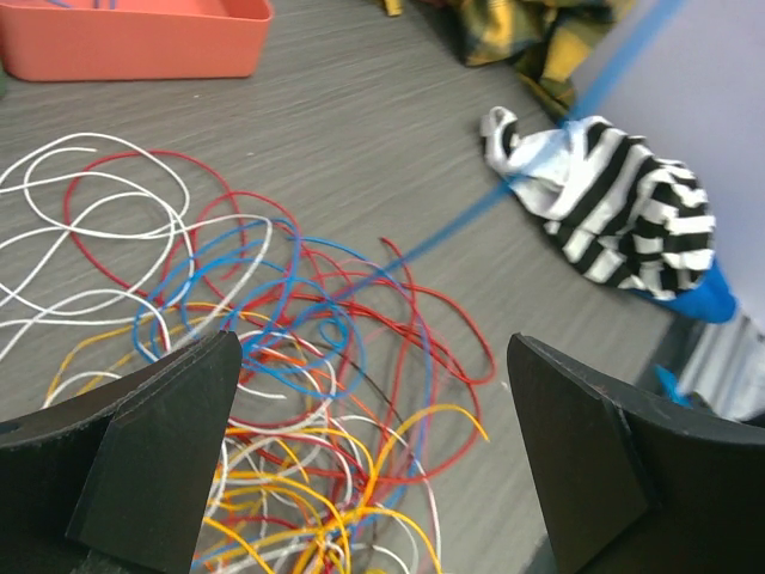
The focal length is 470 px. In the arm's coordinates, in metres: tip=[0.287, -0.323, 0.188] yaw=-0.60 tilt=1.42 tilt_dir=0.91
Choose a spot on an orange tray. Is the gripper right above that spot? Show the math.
Orange tray: pixel (147, 38)
Where the gripper would land: (266, 442)
Offset right in the image ≈ -0.123 m
Offset up in the image ≈ 0.255 m
Image right, in the arm's axes = (cos(yaw), sin(yaw)) = (cos(-0.60), sin(-0.60)) = (0.825, -0.565)
Image up, in the arm's axes = (-sin(yaw), cos(yaw)) = (0.565, 0.825)
Move = offset right × image right + offset up × image up = -0.123 × (0.825, -0.565) + 0.255 × (0.565, 0.825) = (0.043, 0.280) m
New position = tip + move = (0.287, -0.323) + (0.043, 0.280) = (0.330, -0.043) m
Length of the move = √(0.043² + 0.280²) = 0.283 m
Lined up (within 0.02 m)? 0.283 ≥ 0.02, so no
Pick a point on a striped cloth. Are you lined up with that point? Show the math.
Striped cloth: pixel (625, 214)
Where the gripper would land: (266, 442)
Offset right in the image ≈ 0.312 m
Offset up in the image ≈ 0.234 m
Image right, in the arm's axes = (cos(yaw), sin(yaw)) = (cos(-0.60), sin(-0.60)) = (0.825, -0.565)
Image up, in the arm's axes = (-sin(yaw), cos(yaw)) = (0.565, 0.825)
Move = offset right × image right + offset up × image up = 0.312 × (0.825, -0.565) + 0.234 × (0.565, 0.825) = (0.390, 0.017) m
New position = tip + move = (0.287, -0.323) + (0.390, 0.017) = (0.677, -0.306) m
Length of the move = √(0.390² + 0.017²) = 0.390 m
Lined up (within 0.02 m)? 0.390 ≥ 0.02, so no
